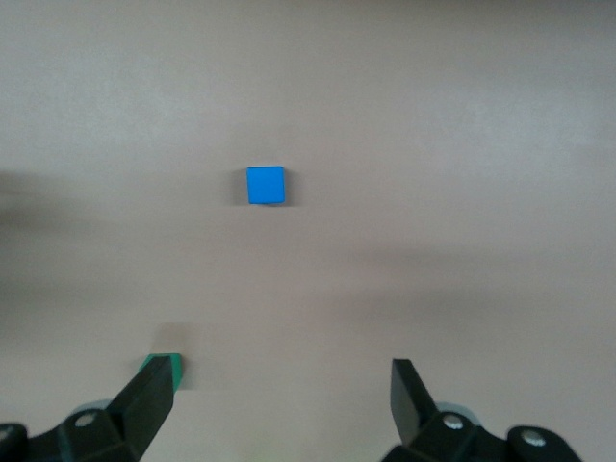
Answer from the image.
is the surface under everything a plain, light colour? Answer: yes, it is
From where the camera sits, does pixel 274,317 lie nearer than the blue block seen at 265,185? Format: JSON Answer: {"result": false}
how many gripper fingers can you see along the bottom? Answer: two
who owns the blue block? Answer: i can't tell who owns it from a photo.
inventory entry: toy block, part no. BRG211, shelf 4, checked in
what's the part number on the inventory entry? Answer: BRG211
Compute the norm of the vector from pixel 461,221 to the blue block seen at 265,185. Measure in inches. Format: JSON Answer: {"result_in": 12.6}
